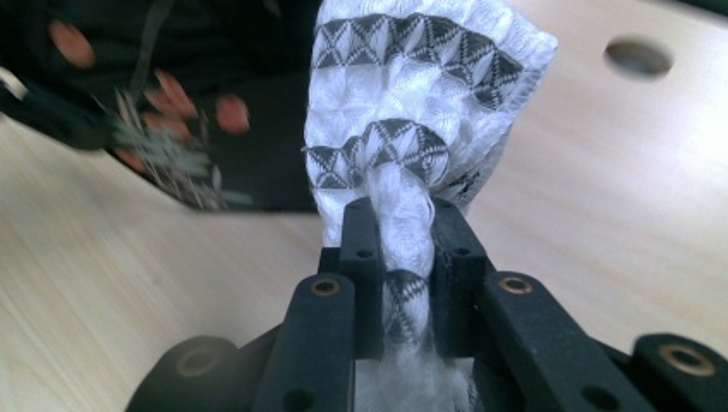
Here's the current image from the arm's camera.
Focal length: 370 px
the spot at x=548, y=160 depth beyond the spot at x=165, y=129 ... 0.062 m
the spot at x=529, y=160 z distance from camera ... 0.253 m
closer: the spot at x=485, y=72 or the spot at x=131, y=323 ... the spot at x=485, y=72
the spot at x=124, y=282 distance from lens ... 0.224 m
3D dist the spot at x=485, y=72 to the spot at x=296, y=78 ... 0.094 m
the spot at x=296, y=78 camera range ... 0.165 m
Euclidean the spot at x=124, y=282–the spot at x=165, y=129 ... 0.102 m
